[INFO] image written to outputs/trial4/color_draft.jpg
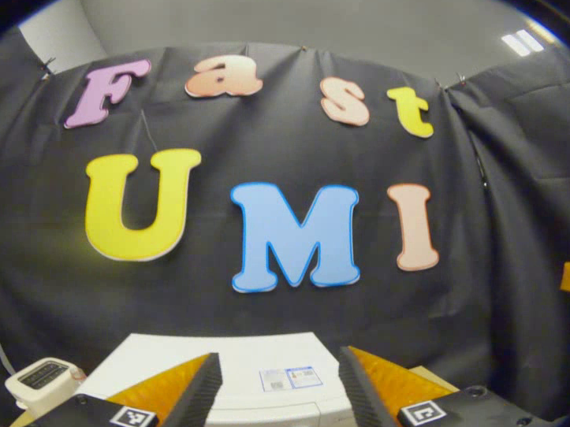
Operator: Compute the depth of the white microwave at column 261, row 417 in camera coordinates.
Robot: 21.1 centimetres
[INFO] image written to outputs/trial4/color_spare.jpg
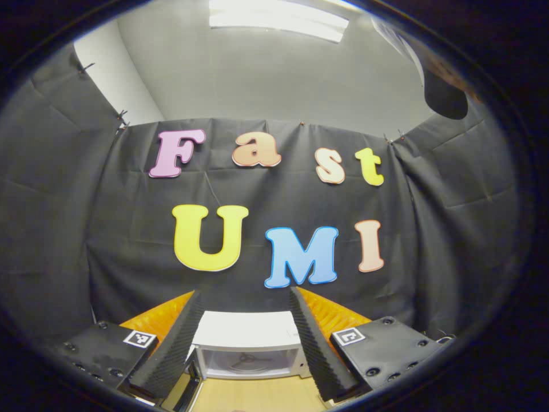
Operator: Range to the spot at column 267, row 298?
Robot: 72.0 centimetres
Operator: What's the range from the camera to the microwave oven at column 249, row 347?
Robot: 35.1 centimetres
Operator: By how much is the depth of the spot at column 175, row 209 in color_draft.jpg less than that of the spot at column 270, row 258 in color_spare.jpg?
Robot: 17.9 centimetres
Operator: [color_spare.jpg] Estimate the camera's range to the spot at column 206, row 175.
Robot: 83.8 centimetres
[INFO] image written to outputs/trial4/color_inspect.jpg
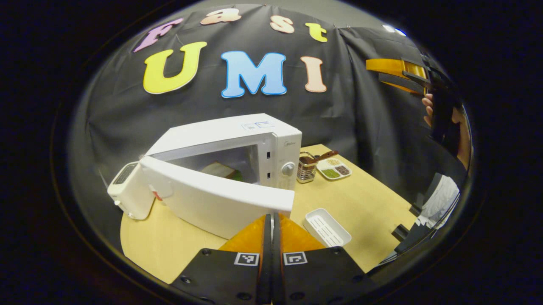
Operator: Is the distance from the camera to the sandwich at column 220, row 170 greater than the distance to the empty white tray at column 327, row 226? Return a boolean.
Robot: True
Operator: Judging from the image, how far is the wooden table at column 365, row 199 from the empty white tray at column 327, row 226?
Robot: 24.3 centimetres
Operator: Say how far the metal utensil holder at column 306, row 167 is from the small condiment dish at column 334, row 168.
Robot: 21.9 centimetres
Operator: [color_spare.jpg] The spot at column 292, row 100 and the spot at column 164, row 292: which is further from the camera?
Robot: The spot at column 292, row 100
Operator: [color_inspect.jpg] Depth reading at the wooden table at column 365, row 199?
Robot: 44.2 centimetres
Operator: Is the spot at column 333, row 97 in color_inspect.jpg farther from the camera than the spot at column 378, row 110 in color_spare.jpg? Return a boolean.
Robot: False
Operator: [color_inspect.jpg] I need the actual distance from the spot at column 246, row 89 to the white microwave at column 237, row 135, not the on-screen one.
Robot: 42.4 centimetres
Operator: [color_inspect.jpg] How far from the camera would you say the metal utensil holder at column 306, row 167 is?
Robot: 51.9 centimetres
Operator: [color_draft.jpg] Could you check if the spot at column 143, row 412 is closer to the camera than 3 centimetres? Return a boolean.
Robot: False
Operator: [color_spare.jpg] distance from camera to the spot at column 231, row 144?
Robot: 91.7 centimetres
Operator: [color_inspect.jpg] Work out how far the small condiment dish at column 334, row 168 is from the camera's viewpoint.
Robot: 63.8 centimetres
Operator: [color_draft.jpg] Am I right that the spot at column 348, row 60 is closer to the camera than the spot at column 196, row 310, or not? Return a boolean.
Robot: False
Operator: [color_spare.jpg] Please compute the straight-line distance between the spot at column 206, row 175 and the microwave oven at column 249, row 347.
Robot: 82.5 centimetres
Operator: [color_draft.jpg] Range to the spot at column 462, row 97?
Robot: 87.0 centimetres
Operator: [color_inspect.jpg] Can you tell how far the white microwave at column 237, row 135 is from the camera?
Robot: 33.7 centimetres
